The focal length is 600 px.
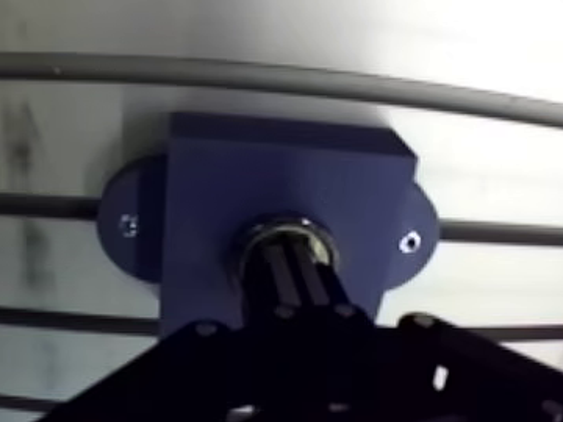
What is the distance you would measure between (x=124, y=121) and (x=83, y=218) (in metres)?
0.040

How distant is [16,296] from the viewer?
210 mm

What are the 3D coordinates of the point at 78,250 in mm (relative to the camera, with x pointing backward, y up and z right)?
(-205, -14, -72)

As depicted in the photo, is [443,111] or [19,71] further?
[443,111]

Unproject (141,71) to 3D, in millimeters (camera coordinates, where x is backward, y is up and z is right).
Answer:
(-185, 45, -44)

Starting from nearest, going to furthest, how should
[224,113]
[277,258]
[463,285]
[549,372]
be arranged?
[549,372] < [277,258] < [224,113] < [463,285]

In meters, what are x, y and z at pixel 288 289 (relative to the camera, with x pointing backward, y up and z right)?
(-0.153, -0.020, 0.002)

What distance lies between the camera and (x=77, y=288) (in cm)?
21.2

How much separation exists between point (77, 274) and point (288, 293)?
96mm

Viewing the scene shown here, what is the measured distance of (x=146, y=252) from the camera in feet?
0.645

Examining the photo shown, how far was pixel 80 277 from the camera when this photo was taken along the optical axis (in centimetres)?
21.0

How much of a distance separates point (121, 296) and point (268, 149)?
8.6 centimetres

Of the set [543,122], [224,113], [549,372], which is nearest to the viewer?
[549,372]

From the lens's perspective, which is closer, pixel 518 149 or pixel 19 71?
pixel 19 71

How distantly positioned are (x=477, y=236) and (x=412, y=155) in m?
0.068

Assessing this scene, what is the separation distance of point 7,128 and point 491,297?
0.199m

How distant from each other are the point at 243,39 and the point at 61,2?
57 millimetres

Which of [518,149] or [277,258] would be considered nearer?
[277,258]

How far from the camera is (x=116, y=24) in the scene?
171mm

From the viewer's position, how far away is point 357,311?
141 millimetres

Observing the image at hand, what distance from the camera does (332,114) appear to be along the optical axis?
19.4 cm

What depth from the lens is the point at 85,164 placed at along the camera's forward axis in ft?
0.626

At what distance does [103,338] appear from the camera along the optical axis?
22.5cm
